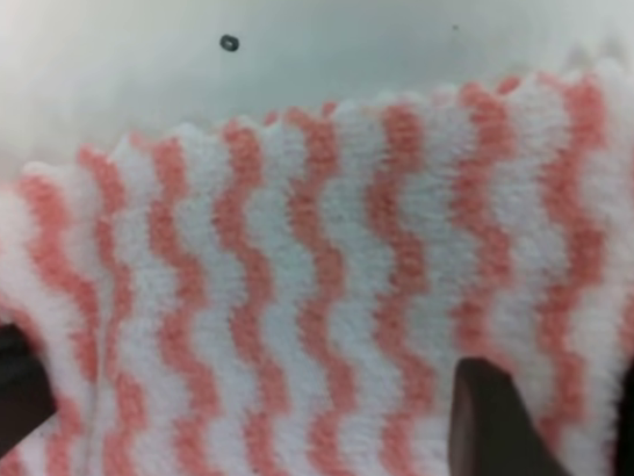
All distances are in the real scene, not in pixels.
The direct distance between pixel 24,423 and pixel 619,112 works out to 4.6 in.
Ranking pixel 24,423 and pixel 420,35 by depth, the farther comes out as pixel 24,423.
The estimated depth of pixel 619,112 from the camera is 3.8 in.
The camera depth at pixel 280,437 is 4.3 in.
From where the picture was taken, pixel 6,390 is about 5.1 in away.
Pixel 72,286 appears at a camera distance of 5.2 in.
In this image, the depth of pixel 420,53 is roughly 4.5 in.
